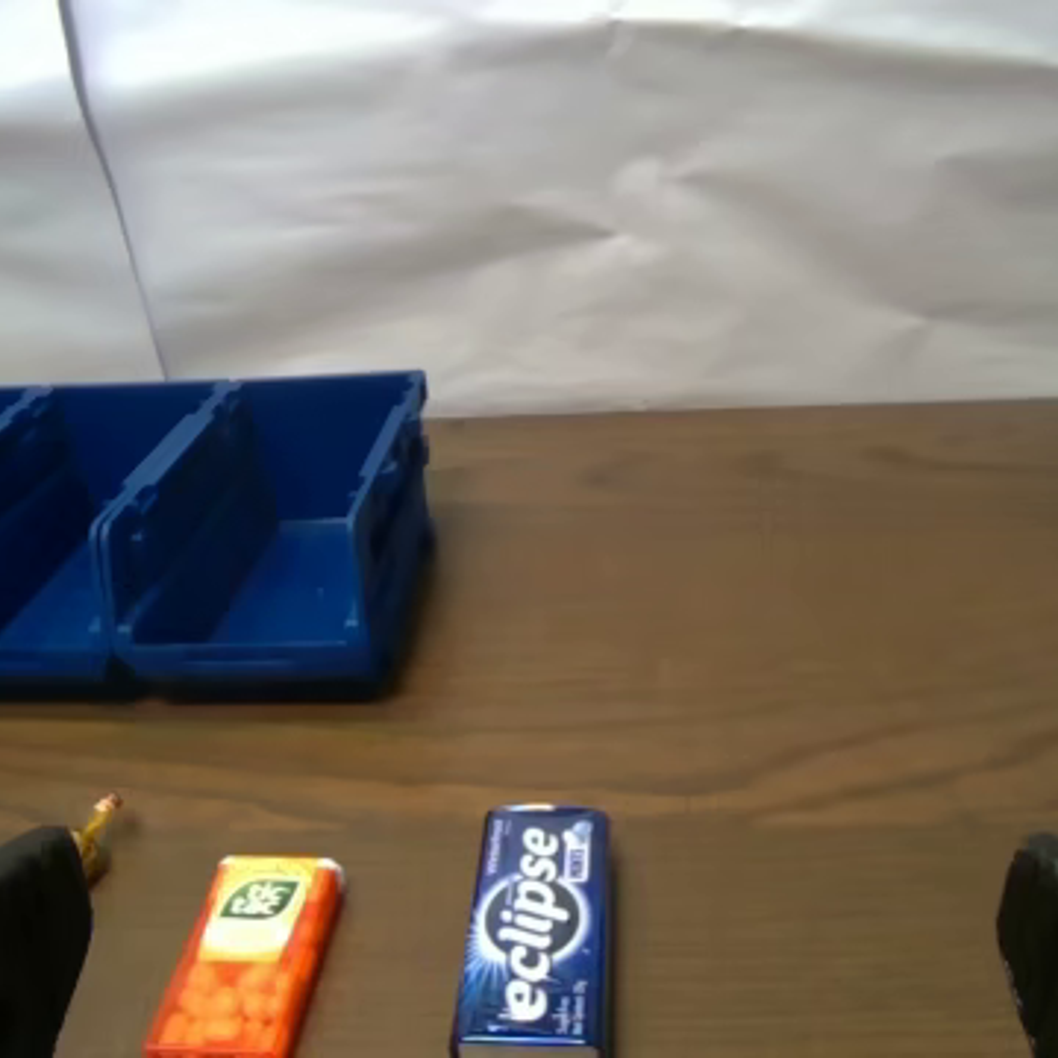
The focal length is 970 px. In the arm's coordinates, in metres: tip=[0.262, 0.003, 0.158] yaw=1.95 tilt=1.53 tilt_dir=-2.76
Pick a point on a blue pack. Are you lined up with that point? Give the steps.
Blue pack: pixel (536, 980)
Spot straight below the gripper: below the picture
Error right in the picture ≈ -0.015 m
Error up in the picture ≈ 0.084 m
Picture right, in the arm's axes = (cos(yaw), sin(yaw)) = (cos(1.95), sin(1.95)) = (-0.370, 0.929)
Picture up, in the arm's axes = (-sin(yaw), cos(yaw)) = (-0.929, -0.370)
Move = error right * picture right + error up * picture up = -0.015 * (-0.370, 0.929) + 0.084 * (-0.929, -0.370) = (-0.072, -0.045) m
Target = tip + move = (0.262, 0.003) + (-0.072, -0.045) = (0.190, -0.042) m
Distance to move = sqrt((-0.072)^2 + (-0.045)^2) = 0.085 m
Lined up (within 0.02 m)? 0.085 >= 0.02, so no
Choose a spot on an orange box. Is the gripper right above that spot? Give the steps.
Orange box: pixel (242, 983)
Spot straight below the gripper: below the picture
Error right in the picture ≈ -0.096 m
Error up in the picture ≈ 0.090 m
Picture right, in the arm's axes = (cos(yaw), sin(yaw)) = (cos(1.95), sin(1.95)) = (-0.370, 0.929)
Picture up, in the arm's axes = (-sin(yaw), cos(yaw)) = (-0.929, -0.370)
Move = error right * picture right + error up * picture up = -0.096 * (-0.370, 0.929) + 0.090 * (-0.929, -0.370) = (-0.048, -0.122) m
Target = tip + move = (0.262, 0.003) + (-0.048, -0.122) = (0.214, -0.119) m
Distance to move = sqrt((-0.048)^2 + (-0.122)^2) = 0.131 m
Lined up (within 0.02 m)? 0.131 >= 0.02, so no
